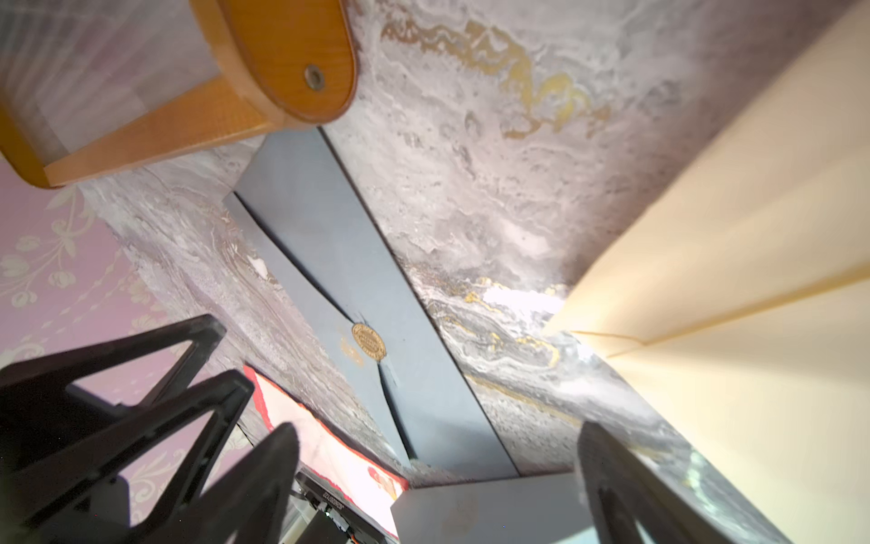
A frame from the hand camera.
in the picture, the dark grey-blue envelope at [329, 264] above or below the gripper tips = above
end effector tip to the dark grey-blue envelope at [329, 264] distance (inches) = 4.3
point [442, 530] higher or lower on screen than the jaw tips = lower
